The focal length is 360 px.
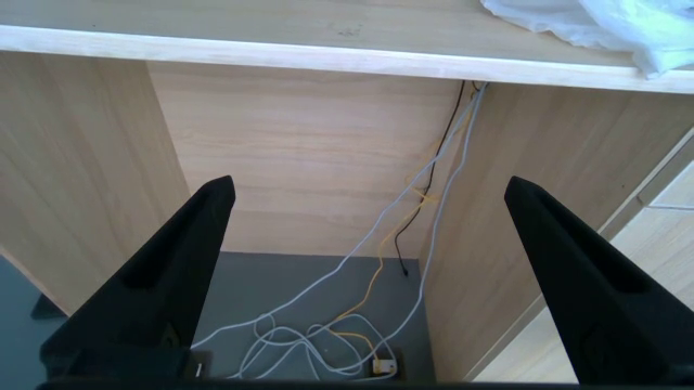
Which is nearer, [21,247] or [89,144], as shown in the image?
[21,247]

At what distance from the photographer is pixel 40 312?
3.226ft

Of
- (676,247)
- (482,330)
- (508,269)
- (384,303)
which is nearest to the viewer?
(676,247)

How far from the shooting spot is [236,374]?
1.00 m

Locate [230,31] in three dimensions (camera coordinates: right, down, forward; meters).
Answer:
(-0.082, -0.115, 0.240)

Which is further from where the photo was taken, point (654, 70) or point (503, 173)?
point (503, 173)

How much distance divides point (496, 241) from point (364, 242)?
52.5 cm

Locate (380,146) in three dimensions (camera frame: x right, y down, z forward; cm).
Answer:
(7.5, -13.7, 90.2)

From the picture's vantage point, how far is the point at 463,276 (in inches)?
33.35

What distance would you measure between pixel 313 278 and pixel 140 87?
2.394 feet

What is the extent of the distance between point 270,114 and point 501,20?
2.062 feet

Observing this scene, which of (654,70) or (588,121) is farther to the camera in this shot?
(588,121)

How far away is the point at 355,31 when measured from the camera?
0.25m

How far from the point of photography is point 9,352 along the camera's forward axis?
92.2cm

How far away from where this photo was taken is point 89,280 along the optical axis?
1.957 ft

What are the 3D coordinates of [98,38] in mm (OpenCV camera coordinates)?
(-166, -107, 230)

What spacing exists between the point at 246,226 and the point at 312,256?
24.9 centimetres

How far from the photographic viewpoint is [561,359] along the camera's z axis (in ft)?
2.27

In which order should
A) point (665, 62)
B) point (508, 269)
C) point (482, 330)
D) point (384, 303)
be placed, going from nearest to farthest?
point (665, 62) < point (508, 269) < point (482, 330) < point (384, 303)

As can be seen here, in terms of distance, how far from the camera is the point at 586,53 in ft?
0.86

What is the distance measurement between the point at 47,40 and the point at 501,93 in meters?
0.69

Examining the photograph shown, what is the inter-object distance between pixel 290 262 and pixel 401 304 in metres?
0.39

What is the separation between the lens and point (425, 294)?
3.707 feet
